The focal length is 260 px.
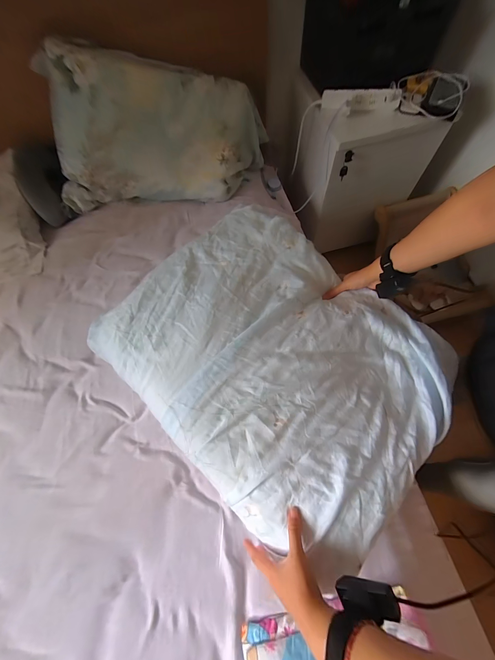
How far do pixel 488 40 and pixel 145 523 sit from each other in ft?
5.550

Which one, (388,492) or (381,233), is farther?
(381,233)

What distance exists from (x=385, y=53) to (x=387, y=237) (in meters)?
0.556

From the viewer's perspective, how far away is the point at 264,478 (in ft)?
1.383

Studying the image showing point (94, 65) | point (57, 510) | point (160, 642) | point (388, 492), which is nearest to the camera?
point (388, 492)

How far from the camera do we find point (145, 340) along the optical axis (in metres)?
0.556

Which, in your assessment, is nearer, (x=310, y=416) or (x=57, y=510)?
(x=310, y=416)

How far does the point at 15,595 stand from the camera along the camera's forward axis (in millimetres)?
531

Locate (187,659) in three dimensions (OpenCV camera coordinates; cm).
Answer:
(-11.0, 60.8, 47.9)

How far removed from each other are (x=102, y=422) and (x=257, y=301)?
1.654ft

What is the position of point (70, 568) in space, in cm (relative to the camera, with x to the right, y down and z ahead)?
(-37.0, 49.7, 54.2)

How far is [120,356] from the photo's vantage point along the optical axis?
57.4 centimetres

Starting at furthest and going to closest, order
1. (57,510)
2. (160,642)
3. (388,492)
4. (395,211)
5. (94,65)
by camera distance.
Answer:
(395,211) > (94,65) > (57,510) > (160,642) > (388,492)

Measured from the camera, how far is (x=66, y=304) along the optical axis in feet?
2.645

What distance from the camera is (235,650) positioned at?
482 millimetres

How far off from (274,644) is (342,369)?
0.499m

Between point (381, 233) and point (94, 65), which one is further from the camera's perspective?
point (381, 233)

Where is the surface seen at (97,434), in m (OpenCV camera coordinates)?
(-0.377, 0.263, 0.652)

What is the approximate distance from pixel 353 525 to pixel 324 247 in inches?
43.51

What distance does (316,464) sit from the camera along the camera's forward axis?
427 mm

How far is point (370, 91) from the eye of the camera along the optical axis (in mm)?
759

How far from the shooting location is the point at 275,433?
0.442 m

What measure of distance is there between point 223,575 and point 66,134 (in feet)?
4.243
